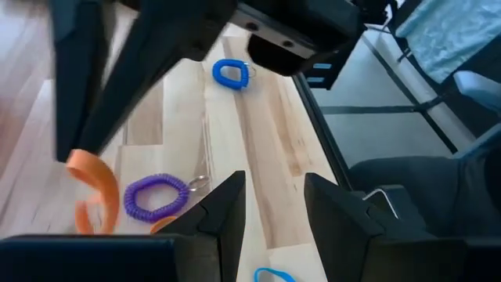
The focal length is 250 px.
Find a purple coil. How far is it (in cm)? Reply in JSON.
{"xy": [145, 215], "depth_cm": 21.5}
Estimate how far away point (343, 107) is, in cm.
177.8
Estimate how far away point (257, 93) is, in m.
0.347
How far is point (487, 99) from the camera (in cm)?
65.8
